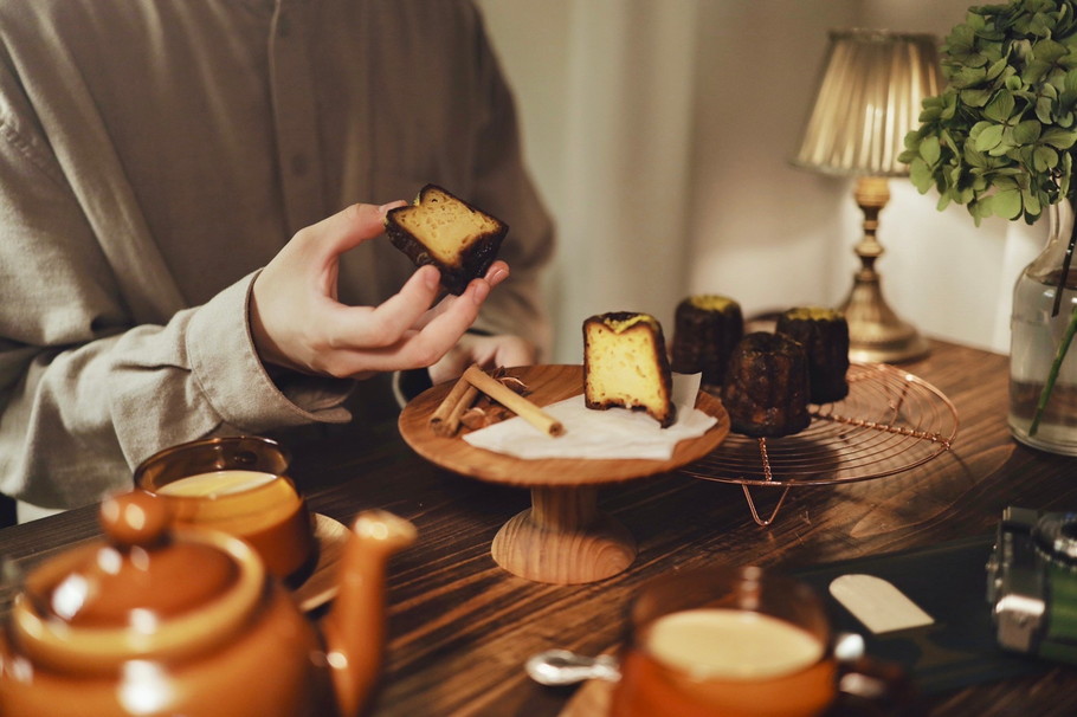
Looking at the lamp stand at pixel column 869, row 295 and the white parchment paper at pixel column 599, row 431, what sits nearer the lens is the white parchment paper.
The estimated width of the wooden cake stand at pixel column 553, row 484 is 0.181 m.
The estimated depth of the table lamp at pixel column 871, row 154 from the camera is 1.260 m.
